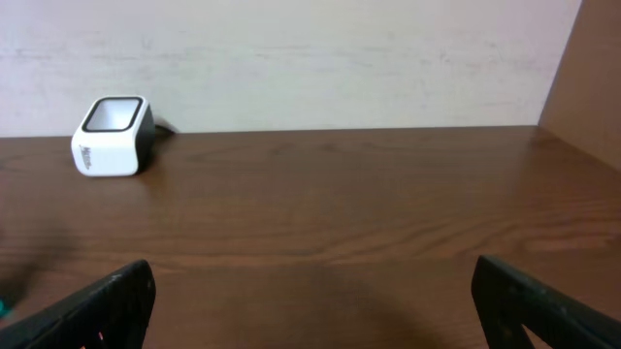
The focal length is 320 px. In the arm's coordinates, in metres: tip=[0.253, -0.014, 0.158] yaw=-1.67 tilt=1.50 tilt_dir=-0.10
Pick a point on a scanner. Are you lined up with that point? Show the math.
Scanner: at (111, 136)
Going straight down, the gripper lands: below the picture
Error right in the picture: about -0.277 m
Error up in the picture: about 0.335 m
Picture right, in the arm's axes = (cos(yaw), sin(yaw)) = (cos(-1.67), sin(-1.67)) = (-0.099, -0.995)
Picture up, in the arm's axes = (-sin(yaw), cos(yaw)) = (0.995, -0.099)
Move = error right * picture right + error up * picture up = -0.277 * (-0.099, -0.995) + 0.335 * (0.995, -0.099) = (0.361, 0.242) m
Goal = tip + move = (0.253, -0.014) + (0.361, 0.242) = (0.614, 0.228) m
Distance to move = sqrt(0.361^2 + 0.242^2) = 0.435 m
Lined up (within 0.02 m)? 0.435 >= 0.02, so no
